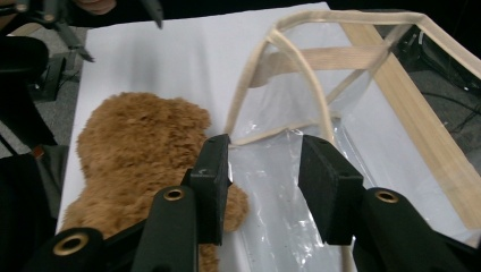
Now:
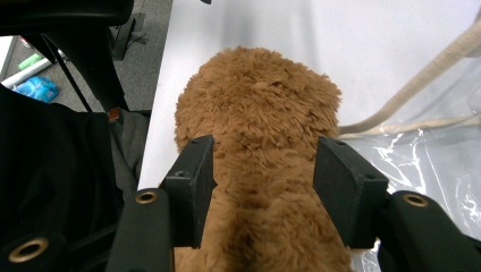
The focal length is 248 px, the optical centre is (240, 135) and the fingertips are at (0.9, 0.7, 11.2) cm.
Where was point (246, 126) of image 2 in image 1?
[122, 150]
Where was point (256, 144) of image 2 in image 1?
[130, 162]
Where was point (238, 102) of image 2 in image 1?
[114, 135]
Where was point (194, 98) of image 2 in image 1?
[87, 135]
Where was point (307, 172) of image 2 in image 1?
[169, 176]
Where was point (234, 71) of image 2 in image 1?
[112, 113]
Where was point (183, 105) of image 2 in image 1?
[81, 142]
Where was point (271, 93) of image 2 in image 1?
[139, 125]
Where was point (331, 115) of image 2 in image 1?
[196, 133]
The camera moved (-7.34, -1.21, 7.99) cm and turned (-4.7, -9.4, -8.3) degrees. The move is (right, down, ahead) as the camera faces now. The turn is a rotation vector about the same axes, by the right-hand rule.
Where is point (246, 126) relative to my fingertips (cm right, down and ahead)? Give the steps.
Match in image 1: (122, 150)
Lens distortion: small
With the camera's turn undone = (122, 150) rotated by (4.7, 9.4, 8.3) degrees = (169, 116)
Shift in x = 169 - 246 = -77 px
Pixels from centre = 169 - 240 = -71 px
Depth = (focal length * move right - pixels from centre * move ahead) / shift = (248 * (-7.34) - (-71) * 7.99) / (-77) = (-1820.32 - (-567.29)) / (-77) = -1253.03 / (-77) = 16.3 cm
Right of the camera = (x - centre x) * depth / focal length = (246 - 240) * 16.3 / 248 = 0.4 cm
Down from the camera = (y - centre y) * depth / focal length = (126 - 135) * 16.3 / 248 = -0.6 cm
Offset = (right, down, depth) - fingertips = (0.4, -0.6, 16.3) - (0.9, 0.7, 11.2) = (-0.5, -1.3, 5.1) cm
Would the fingertips close on that exact spot? no
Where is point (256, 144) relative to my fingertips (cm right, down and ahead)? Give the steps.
Match in image 1: (130, 162)
Lens distortion: small
With the camera's turn undone = (130, 162) rotated by (4.7, 9.4, 8.3) degrees = (175, 128)
Shift in x = 175 - 256 = -81 px
Pixels from centre = 175 - 240 = -65 px
Depth = (focal length * move right - pixels from centre * move ahead) / shift = (248 * (-7.34) - (-65) * 7.99) / (-81) = (-1820.32 - (-519.35)) / (-81) = -1300.97 / (-81) = 16.1 cm
Right of the camera = (x - centre x) * depth / focal length = (256 - 240) * 16.1 / 248 = 1.0 cm
Down from the camera = (y - centre y) * depth / focal length = (144 - 135) * 16.1 / 248 = 0.6 cm
Offset = (right, down, depth) - fingertips = (1.0, 0.6, 16.1) - (0.9, 0.7, 11.2) = (0.1, -0.1, 4.9) cm
Would the fingertips close on that exact spot? no
